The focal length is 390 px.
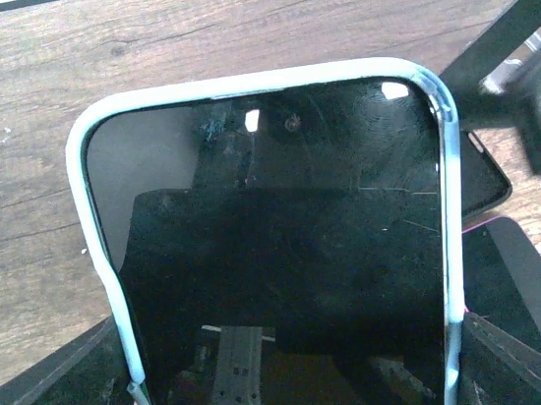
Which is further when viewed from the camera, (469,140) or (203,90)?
(469,140)

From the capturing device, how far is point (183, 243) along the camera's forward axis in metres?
0.077

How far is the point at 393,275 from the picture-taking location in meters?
0.076

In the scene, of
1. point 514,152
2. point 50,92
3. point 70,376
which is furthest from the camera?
point 50,92

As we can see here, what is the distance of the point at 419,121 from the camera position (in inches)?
2.68

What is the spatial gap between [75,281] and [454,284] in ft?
0.894

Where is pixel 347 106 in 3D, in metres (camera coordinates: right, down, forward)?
(0.014, -0.017, 0.068)

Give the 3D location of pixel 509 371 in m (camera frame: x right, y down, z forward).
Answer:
(0.042, 0.030, 0.065)

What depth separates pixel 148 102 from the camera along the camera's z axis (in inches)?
2.79

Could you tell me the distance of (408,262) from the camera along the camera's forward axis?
7.5cm

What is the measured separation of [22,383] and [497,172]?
1.062 ft

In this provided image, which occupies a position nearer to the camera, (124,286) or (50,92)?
(124,286)

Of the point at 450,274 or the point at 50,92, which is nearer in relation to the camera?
the point at 450,274

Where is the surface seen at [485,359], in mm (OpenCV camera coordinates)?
(42, 31, 73)

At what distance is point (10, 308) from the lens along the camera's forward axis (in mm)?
274

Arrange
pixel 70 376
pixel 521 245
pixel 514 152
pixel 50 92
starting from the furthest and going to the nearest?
pixel 50 92 → pixel 514 152 → pixel 521 245 → pixel 70 376

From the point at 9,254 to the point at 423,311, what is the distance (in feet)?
1.013

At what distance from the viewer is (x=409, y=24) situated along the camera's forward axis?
0.379 m

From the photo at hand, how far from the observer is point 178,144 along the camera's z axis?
7.2cm

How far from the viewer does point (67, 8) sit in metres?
0.402

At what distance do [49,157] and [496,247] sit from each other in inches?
14.03

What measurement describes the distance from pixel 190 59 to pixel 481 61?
313mm

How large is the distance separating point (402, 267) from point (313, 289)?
1.8 cm
